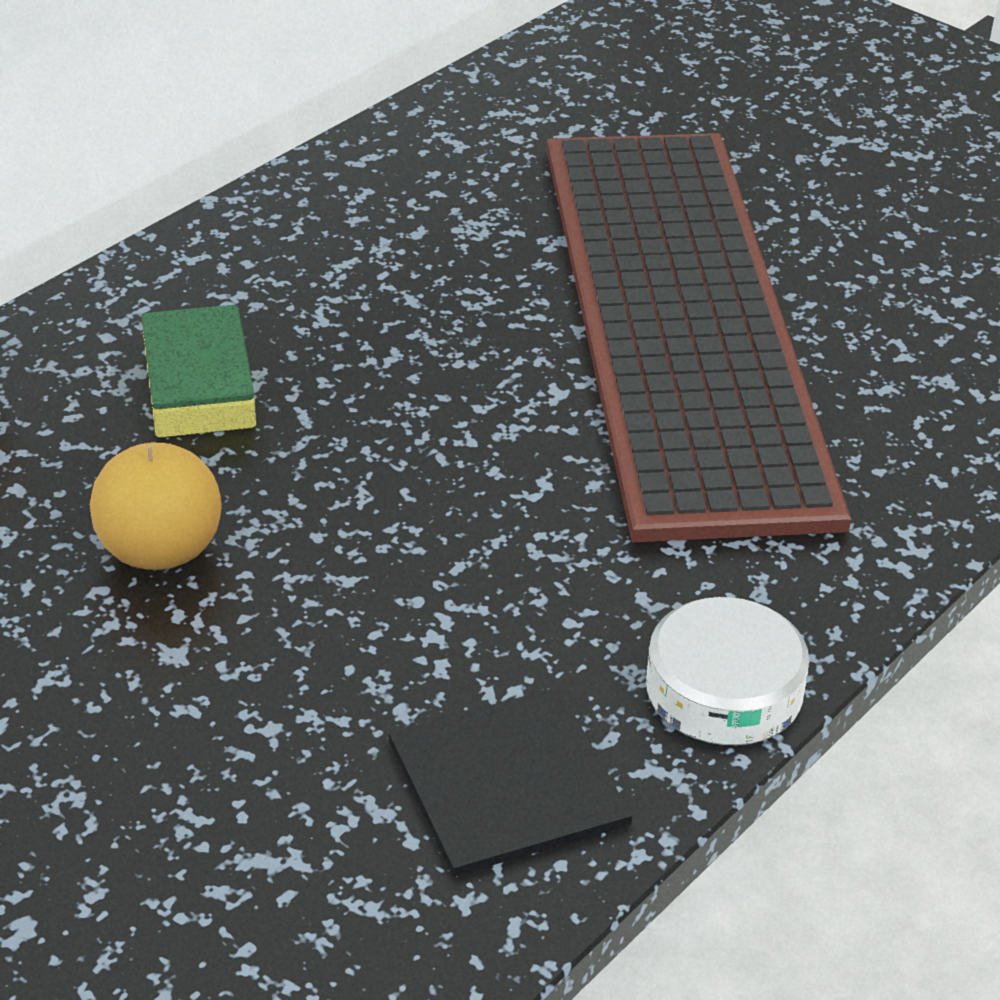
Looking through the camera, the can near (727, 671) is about 1.11 meters away.
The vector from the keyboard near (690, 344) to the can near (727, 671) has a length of 0.31 meters.
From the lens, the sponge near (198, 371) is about 1.31 meters away.
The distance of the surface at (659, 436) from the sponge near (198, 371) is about 0.29 meters.
